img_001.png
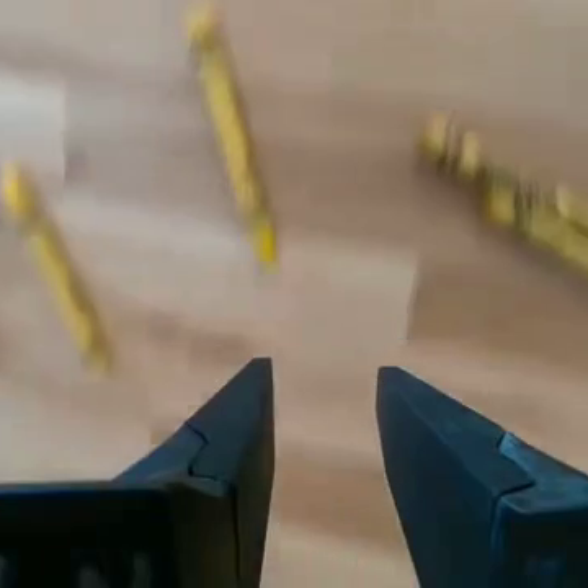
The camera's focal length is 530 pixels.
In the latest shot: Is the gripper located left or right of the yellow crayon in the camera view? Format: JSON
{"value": "right"}

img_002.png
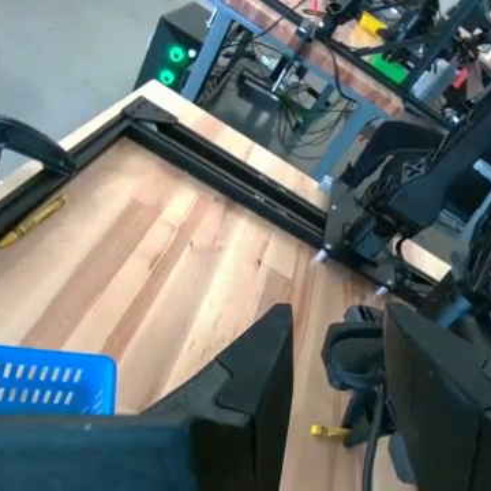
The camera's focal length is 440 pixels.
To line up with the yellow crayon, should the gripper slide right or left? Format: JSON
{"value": "left"}

